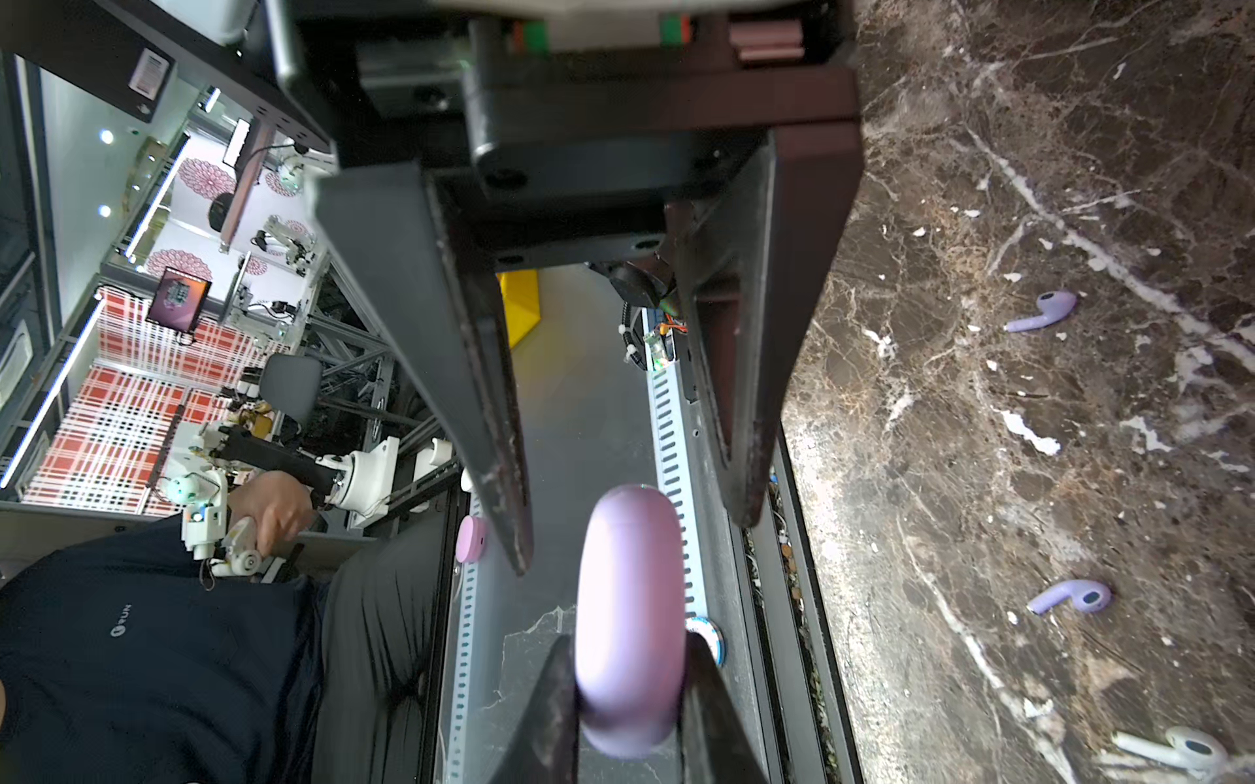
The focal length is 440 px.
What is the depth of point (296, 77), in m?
0.071
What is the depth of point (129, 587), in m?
0.741
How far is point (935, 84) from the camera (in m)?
0.345
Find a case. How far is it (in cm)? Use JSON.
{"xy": [630, 612], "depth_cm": 7.7}
